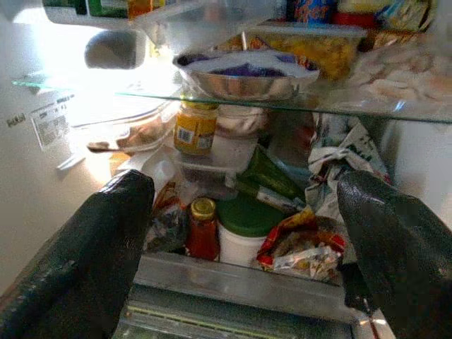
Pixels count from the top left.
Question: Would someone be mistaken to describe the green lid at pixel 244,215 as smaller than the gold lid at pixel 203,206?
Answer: Yes.

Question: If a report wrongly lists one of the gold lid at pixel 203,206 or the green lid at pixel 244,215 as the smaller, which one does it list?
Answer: The green lid.

